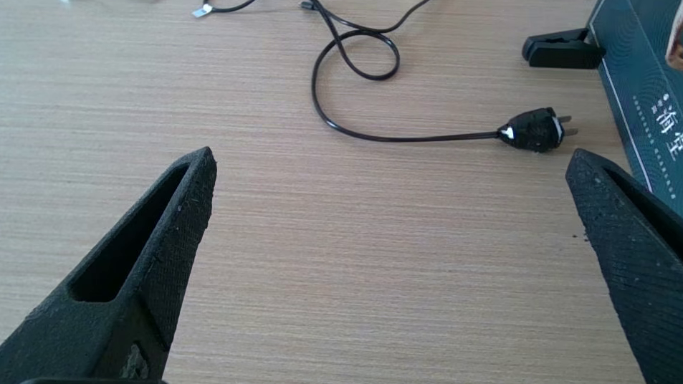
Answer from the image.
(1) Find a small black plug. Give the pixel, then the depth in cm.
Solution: x=533, y=128, 32.9 centimeters
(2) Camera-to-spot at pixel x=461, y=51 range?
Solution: Approx. 39.9 centimeters.
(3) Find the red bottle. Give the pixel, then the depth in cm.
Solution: Can't see any red bottle.
